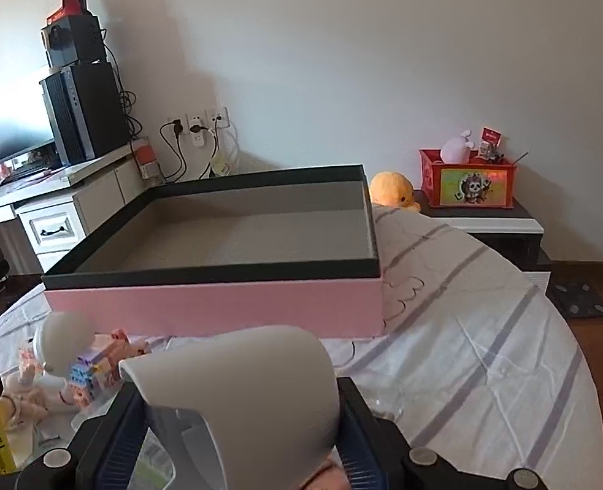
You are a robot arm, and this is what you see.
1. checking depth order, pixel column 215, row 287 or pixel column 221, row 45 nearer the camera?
pixel column 215, row 287
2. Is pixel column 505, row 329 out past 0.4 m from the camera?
no
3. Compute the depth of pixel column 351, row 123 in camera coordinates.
approx. 1.38 m
